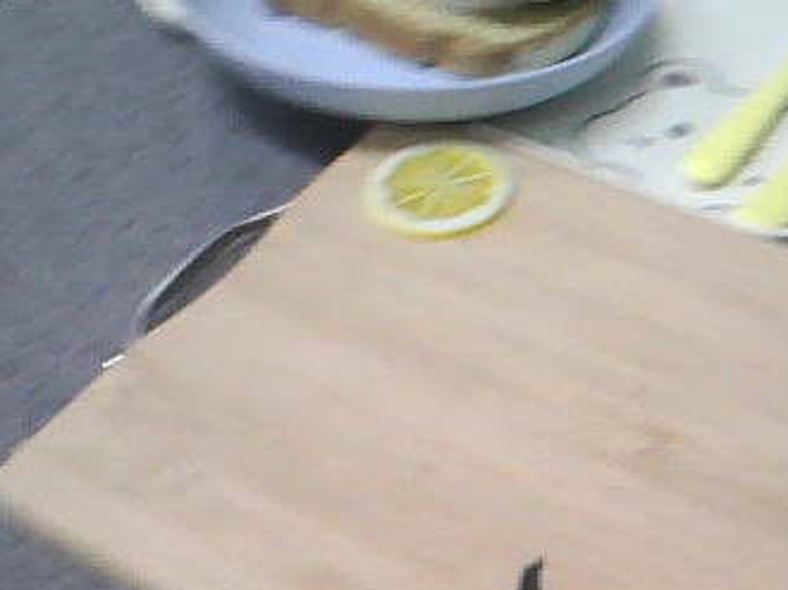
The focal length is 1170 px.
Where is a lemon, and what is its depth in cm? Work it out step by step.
Location: (440, 187)
Edges: (366, 189), (512, 189)
Apparent span = 512 - 366 = 146 px
True span ≈ 6.0 cm
Distance = focal length * true span / apparent span = 1170 * 6.0 / 146 = 48.1 cm
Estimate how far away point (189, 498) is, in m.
0.38
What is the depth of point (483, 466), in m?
0.39
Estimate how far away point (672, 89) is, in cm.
55.5
